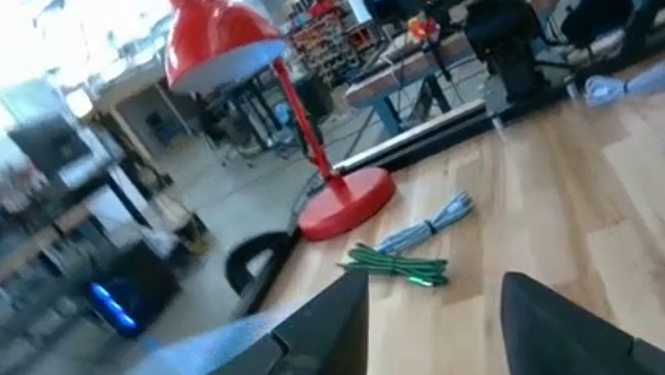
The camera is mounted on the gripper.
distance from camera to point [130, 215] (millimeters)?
4400 millimeters

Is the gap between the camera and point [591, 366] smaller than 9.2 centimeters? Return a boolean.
true

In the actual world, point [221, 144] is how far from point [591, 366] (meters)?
6.177 meters

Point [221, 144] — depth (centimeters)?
608.4 centimeters

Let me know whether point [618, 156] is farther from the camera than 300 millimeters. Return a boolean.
true

